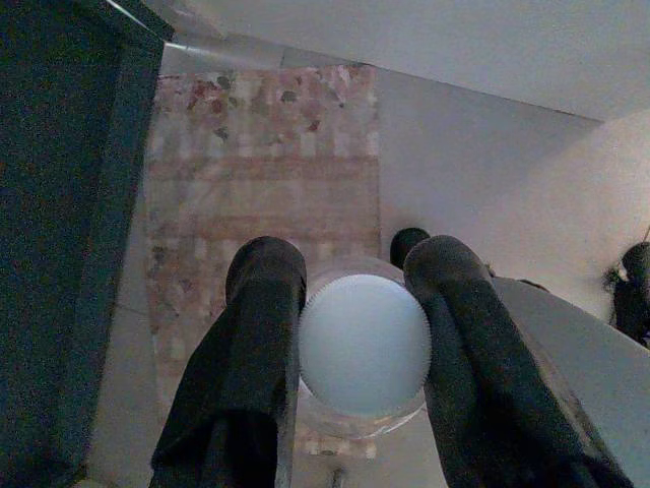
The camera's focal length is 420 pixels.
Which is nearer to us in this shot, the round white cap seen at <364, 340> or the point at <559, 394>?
the point at <559, 394>
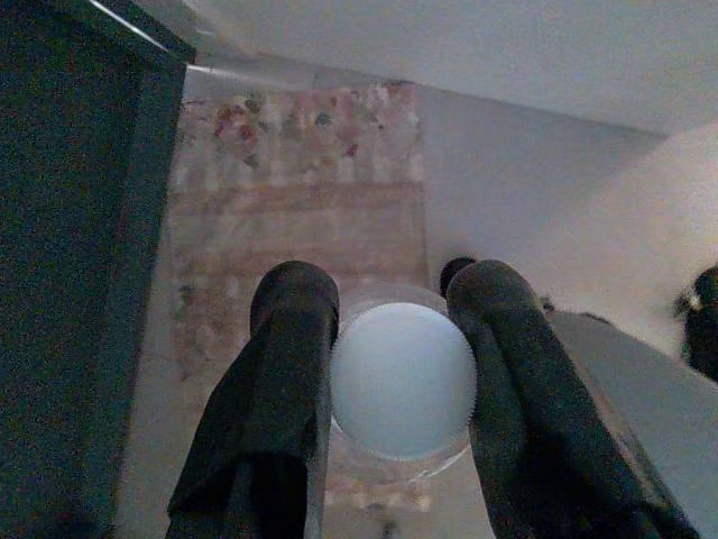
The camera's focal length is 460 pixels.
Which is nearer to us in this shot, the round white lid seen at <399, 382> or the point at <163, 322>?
the round white lid seen at <399, 382>
